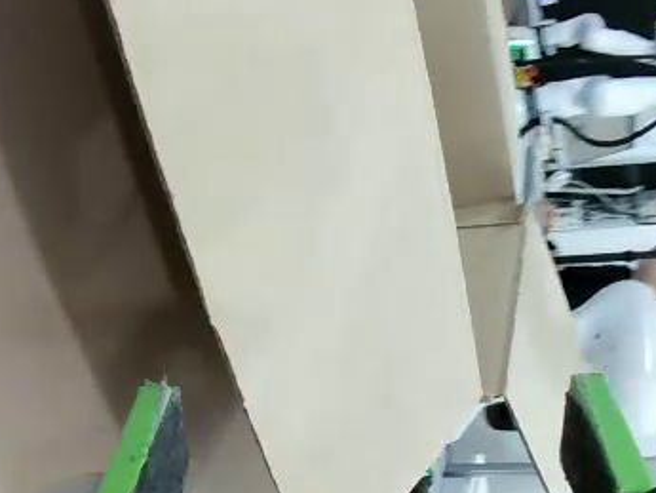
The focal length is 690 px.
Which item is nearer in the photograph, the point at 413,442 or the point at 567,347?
the point at 413,442

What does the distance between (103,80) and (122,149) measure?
0.027 meters

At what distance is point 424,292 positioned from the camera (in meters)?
0.273

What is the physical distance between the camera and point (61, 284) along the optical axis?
215 millimetres

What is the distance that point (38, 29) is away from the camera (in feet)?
0.680

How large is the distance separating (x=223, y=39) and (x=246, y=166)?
0.036 metres

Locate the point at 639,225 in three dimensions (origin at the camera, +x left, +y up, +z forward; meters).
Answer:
(-2.560, 0.151, 5.280)

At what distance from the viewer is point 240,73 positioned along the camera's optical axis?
7.36 inches

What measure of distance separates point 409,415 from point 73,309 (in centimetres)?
13.8

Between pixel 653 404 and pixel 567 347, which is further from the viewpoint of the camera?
pixel 653 404

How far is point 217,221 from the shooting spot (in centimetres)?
18.6

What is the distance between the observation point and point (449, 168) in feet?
1.773

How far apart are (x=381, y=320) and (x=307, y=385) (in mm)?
43

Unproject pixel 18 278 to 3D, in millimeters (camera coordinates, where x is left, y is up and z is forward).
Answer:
(95, -11, 197)

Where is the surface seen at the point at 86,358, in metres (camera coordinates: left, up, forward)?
(0.082, -0.039, 0.224)

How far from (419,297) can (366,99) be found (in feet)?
0.272

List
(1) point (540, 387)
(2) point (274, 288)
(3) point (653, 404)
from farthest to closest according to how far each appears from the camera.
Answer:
(3) point (653, 404), (1) point (540, 387), (2) point (274, 288)

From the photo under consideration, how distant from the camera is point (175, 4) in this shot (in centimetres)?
16.8

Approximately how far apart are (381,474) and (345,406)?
1.74 inches

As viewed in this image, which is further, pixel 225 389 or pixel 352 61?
pixel 225 389

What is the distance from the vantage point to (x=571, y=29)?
2653 millimetres

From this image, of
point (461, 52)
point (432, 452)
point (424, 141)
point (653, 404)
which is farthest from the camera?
point (653, 404)

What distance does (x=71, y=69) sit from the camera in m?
0.222
